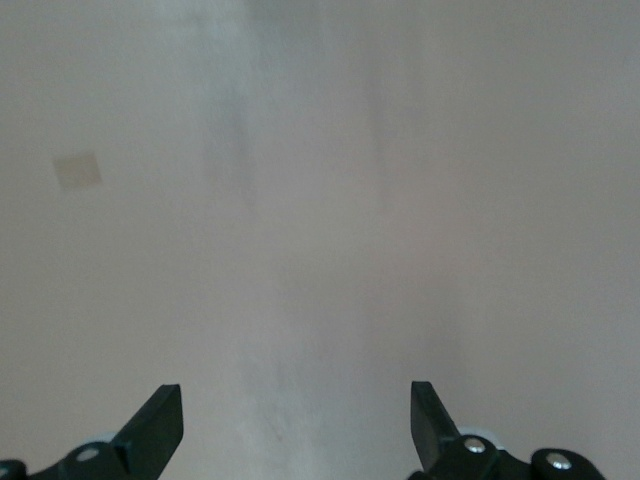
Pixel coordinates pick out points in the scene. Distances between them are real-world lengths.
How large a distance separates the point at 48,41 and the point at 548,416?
1.561 feet

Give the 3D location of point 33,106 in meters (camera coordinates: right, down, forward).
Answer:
(-0.202, -0.096, 0.268)

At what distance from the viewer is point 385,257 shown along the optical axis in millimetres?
297

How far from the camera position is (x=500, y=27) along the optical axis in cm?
28.4

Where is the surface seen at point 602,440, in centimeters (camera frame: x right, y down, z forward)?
(23.8, 16.7, 32.8)

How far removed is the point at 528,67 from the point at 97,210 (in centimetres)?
33.6

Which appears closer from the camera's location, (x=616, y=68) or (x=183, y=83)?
(x=183, y=83)

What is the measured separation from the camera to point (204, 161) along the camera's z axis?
0.280 metres

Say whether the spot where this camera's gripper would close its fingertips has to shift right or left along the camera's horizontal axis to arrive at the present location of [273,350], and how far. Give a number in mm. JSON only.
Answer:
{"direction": "left", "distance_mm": 28}

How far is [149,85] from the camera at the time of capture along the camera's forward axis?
0.272m

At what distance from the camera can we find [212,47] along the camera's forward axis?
27.2 cm

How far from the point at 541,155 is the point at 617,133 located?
0.063 meters

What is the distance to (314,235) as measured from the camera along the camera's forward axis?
0.956ft

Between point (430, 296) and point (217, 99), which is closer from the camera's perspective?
point (217, 99)

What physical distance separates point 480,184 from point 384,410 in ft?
0.636

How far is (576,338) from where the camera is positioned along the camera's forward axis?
31.6 centimetres

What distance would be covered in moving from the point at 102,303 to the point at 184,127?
5.65 inches

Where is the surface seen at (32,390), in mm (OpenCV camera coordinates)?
(-219, 110, 290)

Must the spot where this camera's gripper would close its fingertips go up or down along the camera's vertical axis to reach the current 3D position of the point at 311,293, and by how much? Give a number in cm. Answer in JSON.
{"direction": "up", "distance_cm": 2.5}

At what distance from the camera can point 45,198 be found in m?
0.275

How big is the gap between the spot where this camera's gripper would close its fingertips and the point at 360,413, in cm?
16.8

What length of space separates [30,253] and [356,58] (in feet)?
0.904

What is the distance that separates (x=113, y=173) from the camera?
27.7 centimetres

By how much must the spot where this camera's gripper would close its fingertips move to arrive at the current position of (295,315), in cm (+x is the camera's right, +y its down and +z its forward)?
(-1.1, -0.8, 13.3)
